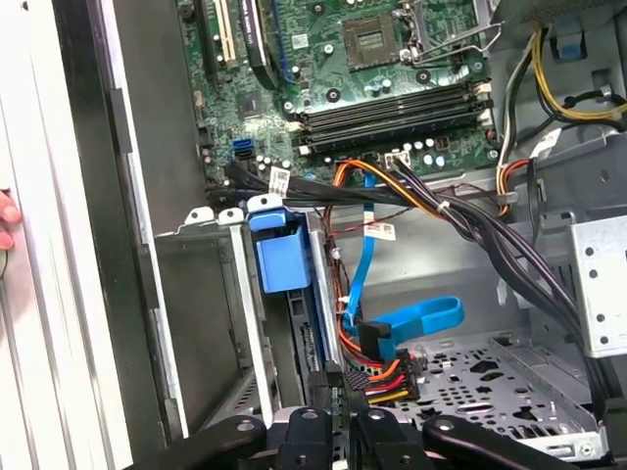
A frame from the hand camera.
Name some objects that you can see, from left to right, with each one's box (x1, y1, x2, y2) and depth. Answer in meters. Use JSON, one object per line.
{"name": "open metal computer case", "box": [0, 0, 627, 468], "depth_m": 0.237}
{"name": "green motherboard", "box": [178, 0, 496, 184], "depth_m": 0.328}
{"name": "black cable bundle", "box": [206, 162, 410, 208], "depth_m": 0.265}
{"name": "blue plastic drive bracket", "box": [248, 209, 292, 232], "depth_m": 0.186}
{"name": "blue plastic drive bracket", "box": [257, 225, 311, 294], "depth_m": 0.191}
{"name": "yellow cable", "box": [340, 160, 443, 218], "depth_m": 0.270}
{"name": "blue plastic drive bracket", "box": [368, 297, 464, 360], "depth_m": 0.209}
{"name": "black cable bundle", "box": [398, 162, 622, 417], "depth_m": 0.232}
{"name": "black cable bundle", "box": [505, 51, 532, 156], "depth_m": 0.303}
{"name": "black cable bundle", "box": [526, 158, 540, 246], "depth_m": 0.249}
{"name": "yellow cable", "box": [532, 31, 627, 120], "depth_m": 0.293}

